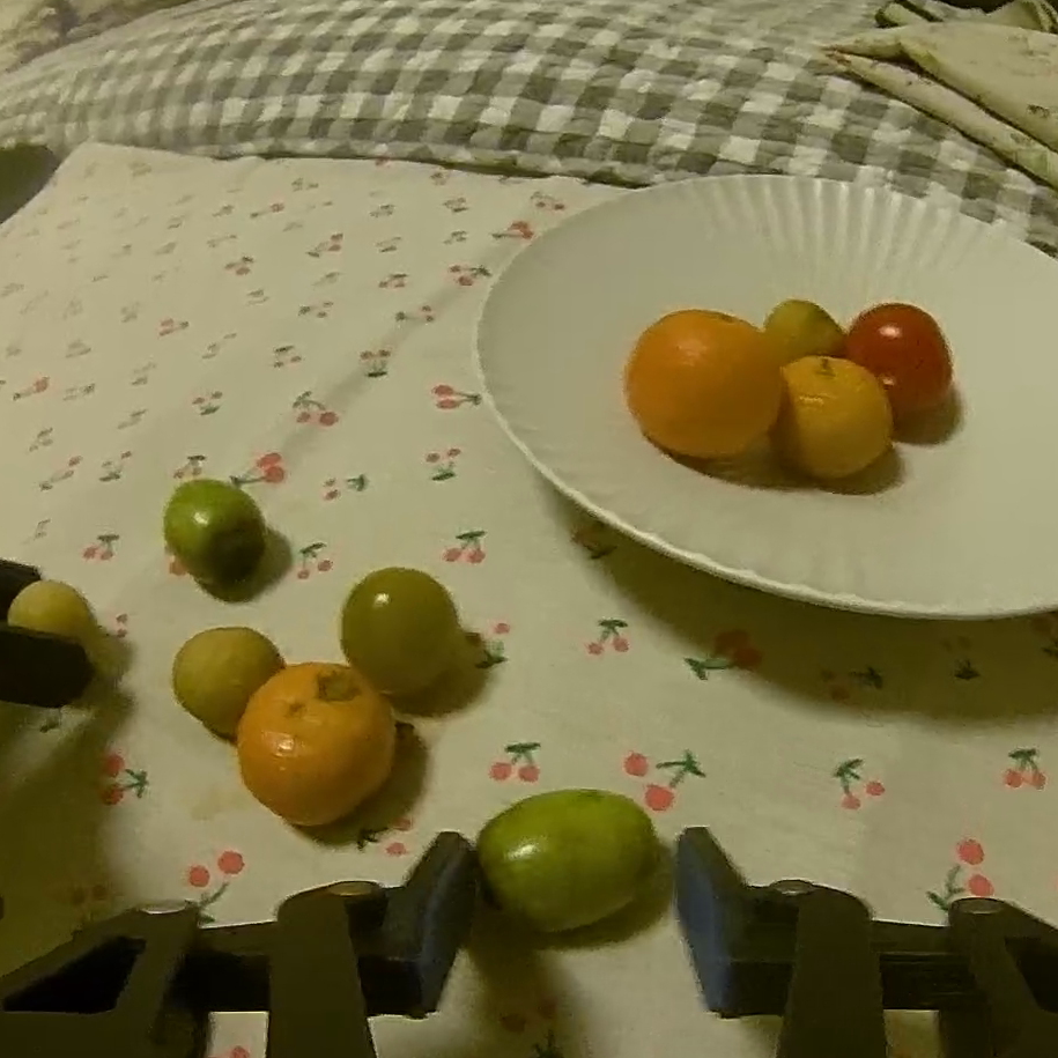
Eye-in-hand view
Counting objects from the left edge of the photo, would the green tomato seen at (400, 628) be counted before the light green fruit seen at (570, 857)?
Yes
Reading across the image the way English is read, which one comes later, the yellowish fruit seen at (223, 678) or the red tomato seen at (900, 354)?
The red tomato
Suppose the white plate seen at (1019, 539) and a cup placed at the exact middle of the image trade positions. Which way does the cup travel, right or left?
Right
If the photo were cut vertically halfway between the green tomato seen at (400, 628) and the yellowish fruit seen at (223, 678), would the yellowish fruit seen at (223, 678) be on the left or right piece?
Left
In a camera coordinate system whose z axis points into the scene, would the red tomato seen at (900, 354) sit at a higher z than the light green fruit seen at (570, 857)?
Yes
